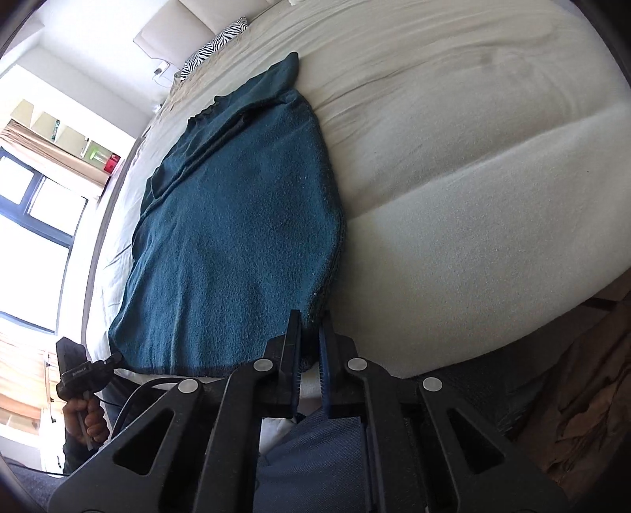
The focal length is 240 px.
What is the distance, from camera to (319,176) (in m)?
0.218

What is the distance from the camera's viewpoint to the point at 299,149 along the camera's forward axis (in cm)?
25.1

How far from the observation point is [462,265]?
136 millimetres

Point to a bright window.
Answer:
[36,221]

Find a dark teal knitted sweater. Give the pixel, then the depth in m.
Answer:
(237, 245), 0.256 m

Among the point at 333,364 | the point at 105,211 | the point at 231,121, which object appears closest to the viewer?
the point at 333,364

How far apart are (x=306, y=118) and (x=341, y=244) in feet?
0.599

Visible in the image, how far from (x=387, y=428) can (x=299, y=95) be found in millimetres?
361

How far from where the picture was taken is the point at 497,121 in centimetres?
14.4

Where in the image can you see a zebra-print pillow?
(215, 47)

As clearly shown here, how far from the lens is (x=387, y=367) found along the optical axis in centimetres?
14.3

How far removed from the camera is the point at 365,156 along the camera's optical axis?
20.9cm

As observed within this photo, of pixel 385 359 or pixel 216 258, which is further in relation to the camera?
pixel 216 258

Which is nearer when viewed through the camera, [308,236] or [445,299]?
[445,299]

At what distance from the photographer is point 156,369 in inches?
10.77

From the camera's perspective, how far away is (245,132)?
0.340 meters

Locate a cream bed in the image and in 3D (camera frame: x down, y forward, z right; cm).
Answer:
(473, 166), at (-7.0, 15.3, 13.1)

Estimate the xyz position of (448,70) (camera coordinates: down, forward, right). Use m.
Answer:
(-0.213, 0.186, 0.161)

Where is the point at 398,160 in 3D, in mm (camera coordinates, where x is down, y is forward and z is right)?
(-81, 190, 76)

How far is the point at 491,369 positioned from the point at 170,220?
472 mm

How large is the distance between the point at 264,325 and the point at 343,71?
34.8 centimetres
